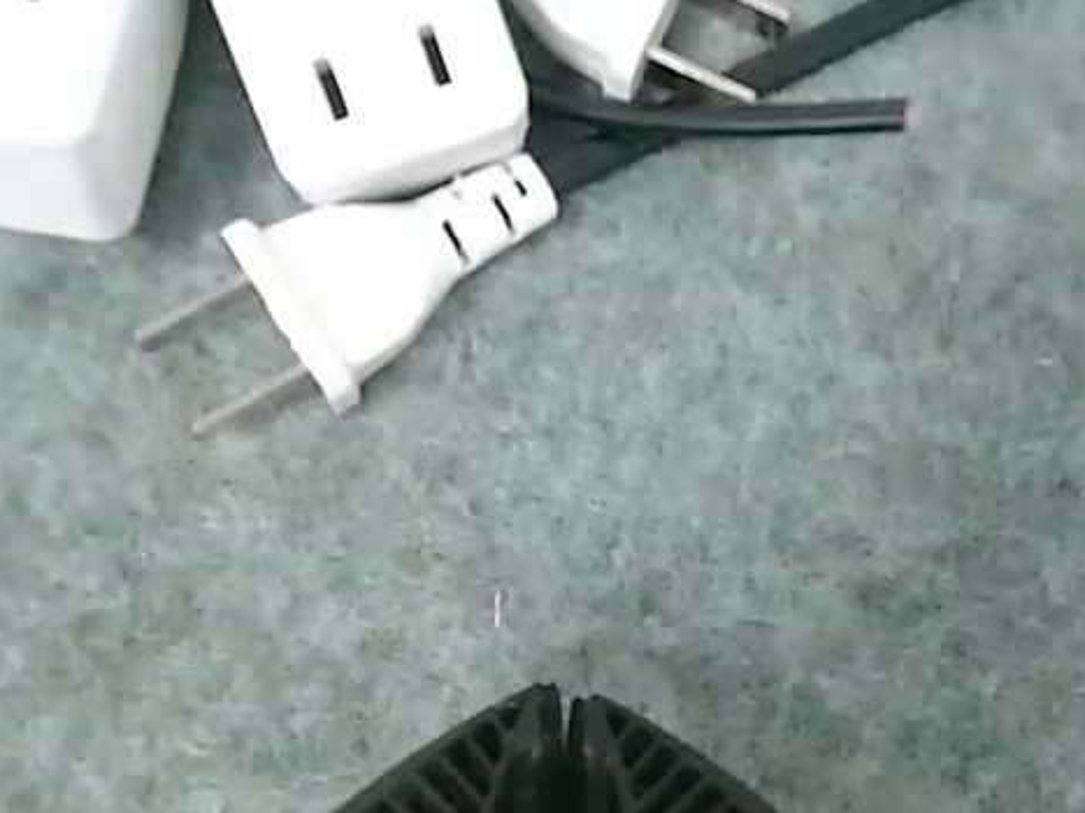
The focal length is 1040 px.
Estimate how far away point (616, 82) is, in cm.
13.6
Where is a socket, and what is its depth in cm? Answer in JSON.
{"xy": [370, 87], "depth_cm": 12.0}
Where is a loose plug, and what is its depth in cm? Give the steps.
Pixel: (358, 275)
Endpoints: (332, 208), (371, 373)
Apparent size = √((371 − 332)² + (373 − 208)²) = 170 px
Actual size ≈ 2.0 cm
Distance from the camera = focal length × actual size / apparent size = 1040 × 2.0 / 170 = 12.2 cm
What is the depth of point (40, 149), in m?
0.111
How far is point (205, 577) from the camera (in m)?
0.131
